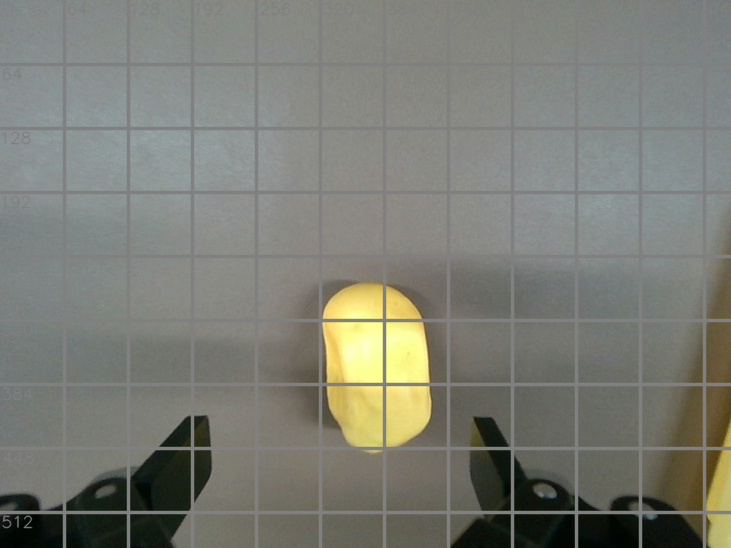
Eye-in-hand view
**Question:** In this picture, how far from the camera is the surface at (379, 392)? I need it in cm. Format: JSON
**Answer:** {"answer_cm": 21.1}

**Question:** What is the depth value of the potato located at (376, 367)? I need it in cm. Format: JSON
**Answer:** {"answer_cm": 21.0}

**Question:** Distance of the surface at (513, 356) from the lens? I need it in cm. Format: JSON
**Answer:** {"answer_cm": 26.9}

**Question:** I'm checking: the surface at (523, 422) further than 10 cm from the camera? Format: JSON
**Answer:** {"answer": true}

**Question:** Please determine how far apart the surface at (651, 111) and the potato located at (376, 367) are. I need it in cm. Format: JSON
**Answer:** {"answer_cm": 21.6}

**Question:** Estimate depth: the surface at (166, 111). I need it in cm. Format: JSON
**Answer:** {"answer_cm": 24.2}

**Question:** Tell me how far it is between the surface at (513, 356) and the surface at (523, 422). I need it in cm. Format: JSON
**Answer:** {"answer_cm": 4.4}

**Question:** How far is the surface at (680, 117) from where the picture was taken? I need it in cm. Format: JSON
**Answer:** {"answer_cm": 25.4}

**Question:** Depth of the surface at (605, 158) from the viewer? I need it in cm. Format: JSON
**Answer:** {"answer_cm": 25.5}

